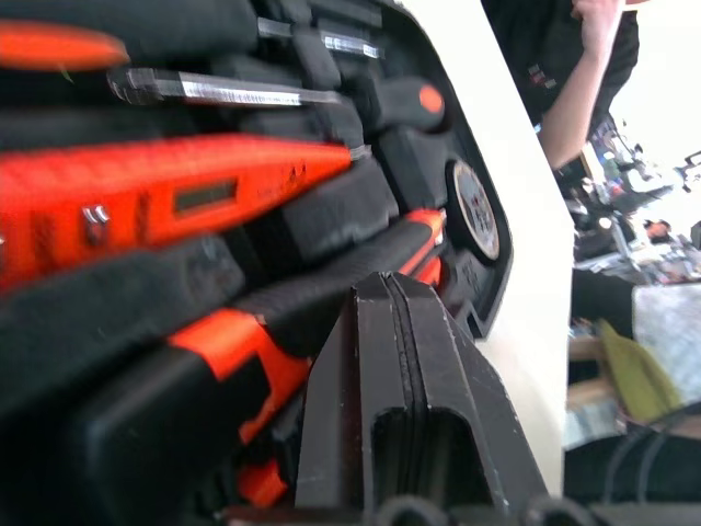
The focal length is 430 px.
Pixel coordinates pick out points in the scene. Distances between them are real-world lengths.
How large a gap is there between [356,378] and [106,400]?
0.04 metres

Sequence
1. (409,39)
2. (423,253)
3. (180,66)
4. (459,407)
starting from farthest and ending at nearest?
(409,39) → (423,253) → (180,66) → (459,407)

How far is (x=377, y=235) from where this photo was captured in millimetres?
135

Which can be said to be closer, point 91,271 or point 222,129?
point 91,271

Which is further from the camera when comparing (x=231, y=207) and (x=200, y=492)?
(x=231, y=207)

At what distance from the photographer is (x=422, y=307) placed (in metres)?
0.07

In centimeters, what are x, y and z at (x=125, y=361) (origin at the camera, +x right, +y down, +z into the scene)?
(-3.6, 1.6, 7.0)

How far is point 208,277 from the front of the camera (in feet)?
0.28

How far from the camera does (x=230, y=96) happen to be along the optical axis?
0.366 ft

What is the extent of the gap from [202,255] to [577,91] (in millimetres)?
950

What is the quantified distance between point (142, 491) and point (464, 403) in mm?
49

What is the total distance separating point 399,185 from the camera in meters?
0.17

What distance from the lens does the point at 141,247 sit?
7.8 centimetres

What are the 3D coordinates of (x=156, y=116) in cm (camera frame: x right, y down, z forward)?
(-4.7, -3.6, 10.4)

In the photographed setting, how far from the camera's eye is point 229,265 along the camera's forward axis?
0.298 ft

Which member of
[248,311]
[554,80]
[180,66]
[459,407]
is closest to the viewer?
[459,407]

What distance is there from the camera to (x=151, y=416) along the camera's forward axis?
0.07m

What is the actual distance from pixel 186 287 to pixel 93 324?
17 mm

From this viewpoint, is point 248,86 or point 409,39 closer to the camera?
point 248,86

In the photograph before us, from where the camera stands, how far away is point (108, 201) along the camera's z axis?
0.07m

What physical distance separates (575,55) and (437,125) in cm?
84.6

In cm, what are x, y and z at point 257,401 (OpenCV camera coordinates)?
(-1.7, 2.5, 8.0)

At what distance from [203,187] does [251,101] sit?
41 mm
